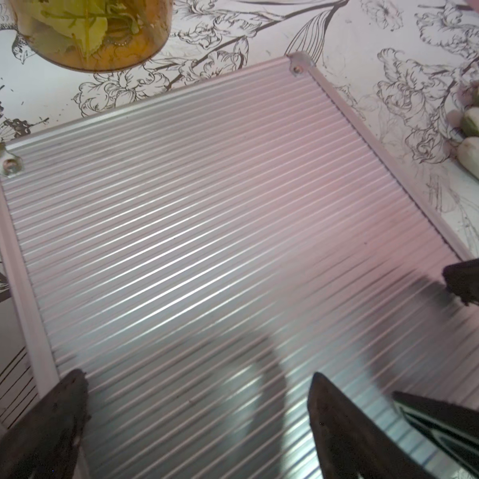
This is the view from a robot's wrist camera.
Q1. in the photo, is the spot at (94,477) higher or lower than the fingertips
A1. lower

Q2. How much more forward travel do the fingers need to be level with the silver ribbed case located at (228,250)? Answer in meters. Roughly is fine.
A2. 0.05 m

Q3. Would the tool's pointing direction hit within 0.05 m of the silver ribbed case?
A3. yes

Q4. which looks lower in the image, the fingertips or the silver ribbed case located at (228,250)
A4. the fingertips

